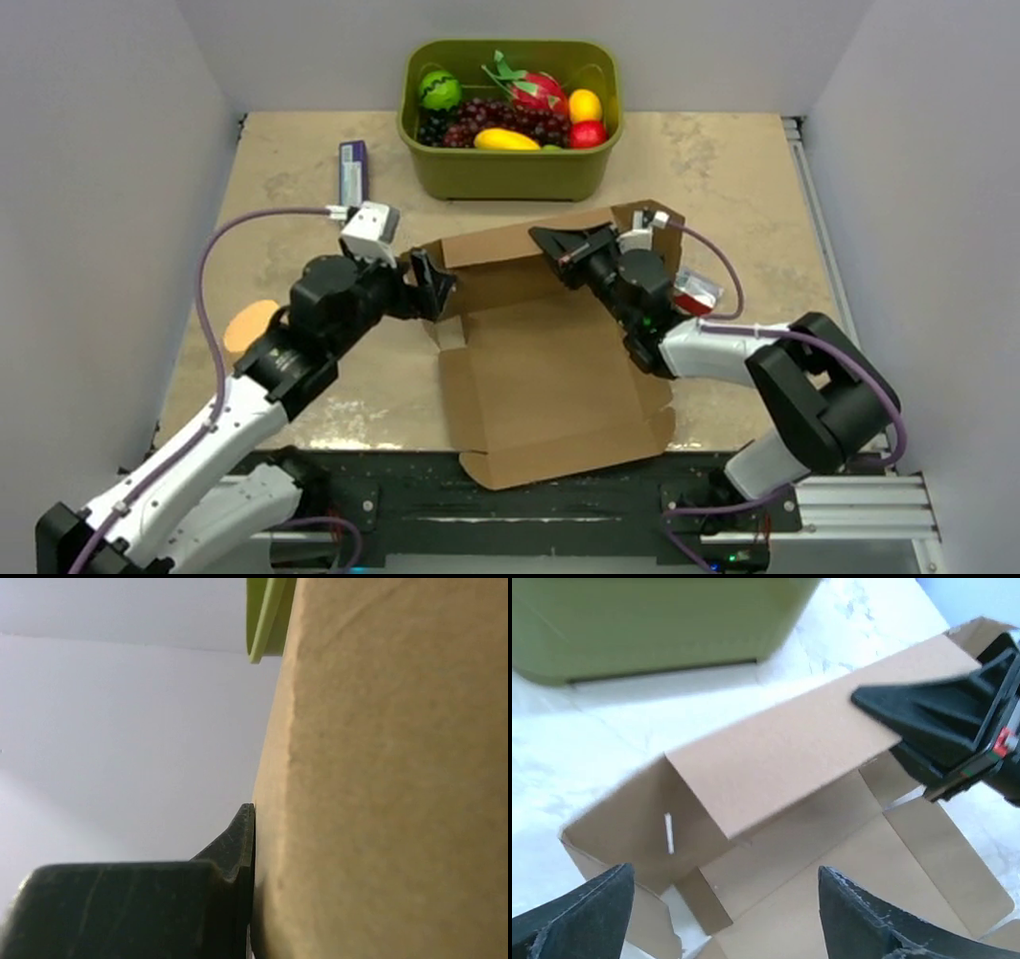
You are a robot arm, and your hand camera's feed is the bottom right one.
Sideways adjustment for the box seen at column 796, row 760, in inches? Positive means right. +1.5
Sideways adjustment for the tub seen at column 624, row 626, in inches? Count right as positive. -4.0
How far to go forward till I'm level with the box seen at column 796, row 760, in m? 0.082
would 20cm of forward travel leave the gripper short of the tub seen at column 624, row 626 Yes
